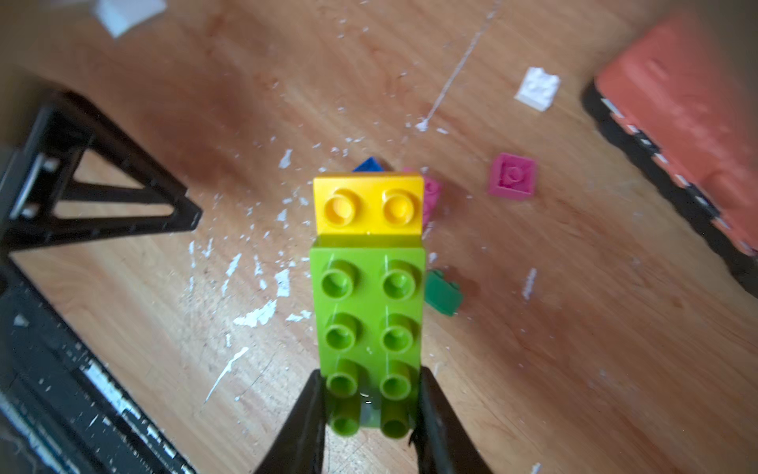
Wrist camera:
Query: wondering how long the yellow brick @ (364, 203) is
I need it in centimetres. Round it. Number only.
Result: 3
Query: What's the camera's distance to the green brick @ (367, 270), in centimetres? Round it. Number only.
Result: 8
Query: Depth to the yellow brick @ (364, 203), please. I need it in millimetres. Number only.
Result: 79
